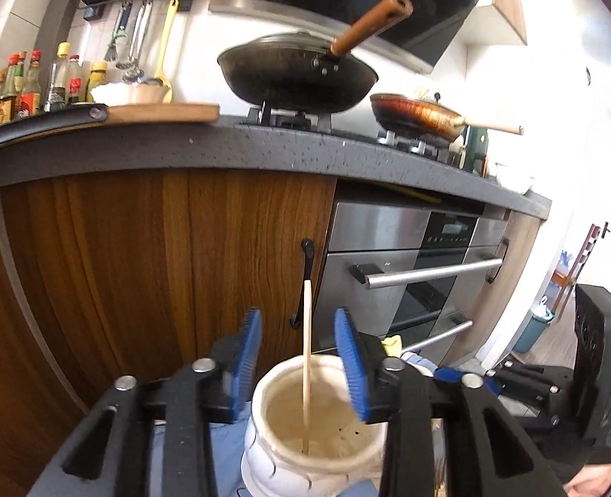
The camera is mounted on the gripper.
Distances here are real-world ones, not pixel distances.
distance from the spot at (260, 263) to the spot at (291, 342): 174 mm
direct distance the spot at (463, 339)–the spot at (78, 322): 1111 mm
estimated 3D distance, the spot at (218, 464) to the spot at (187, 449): 226 mm
